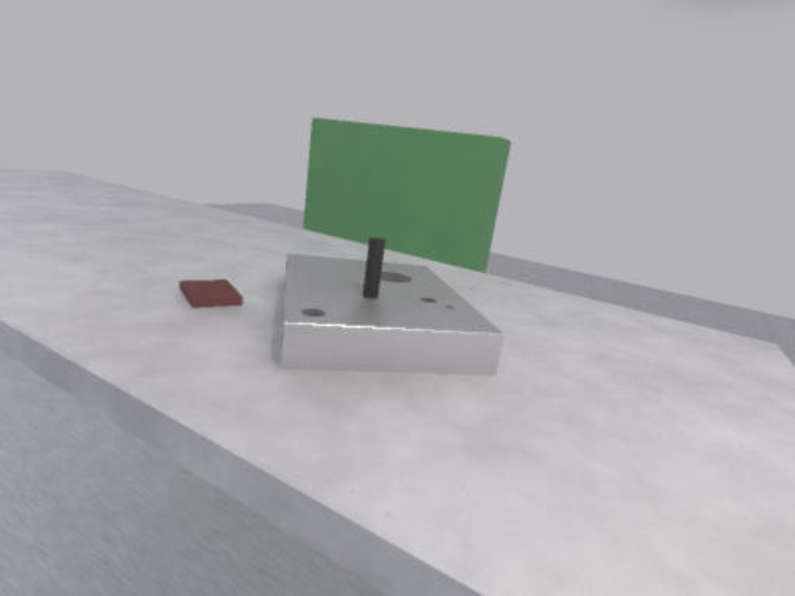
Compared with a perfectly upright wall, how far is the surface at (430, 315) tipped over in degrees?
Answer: 90
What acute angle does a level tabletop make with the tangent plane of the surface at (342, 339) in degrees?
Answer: 90
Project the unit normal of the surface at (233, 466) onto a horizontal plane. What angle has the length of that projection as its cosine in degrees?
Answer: 0
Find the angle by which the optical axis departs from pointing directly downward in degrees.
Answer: 74
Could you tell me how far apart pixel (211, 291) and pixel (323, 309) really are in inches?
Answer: 5.7
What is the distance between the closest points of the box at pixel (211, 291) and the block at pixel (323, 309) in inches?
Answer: 1.5
